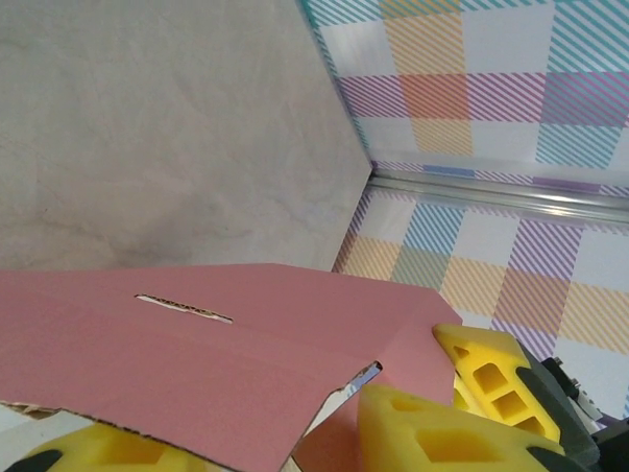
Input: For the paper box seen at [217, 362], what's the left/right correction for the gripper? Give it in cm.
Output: 1.5 left
